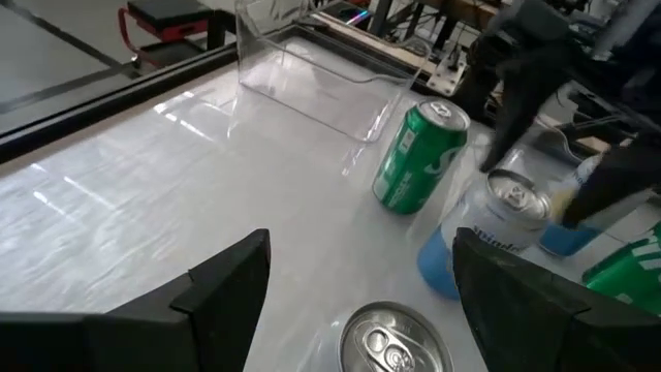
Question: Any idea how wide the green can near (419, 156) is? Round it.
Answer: About 6 cm

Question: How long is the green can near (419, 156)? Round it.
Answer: About 13 cm

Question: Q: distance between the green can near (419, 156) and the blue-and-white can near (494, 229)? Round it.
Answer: About 10 cm

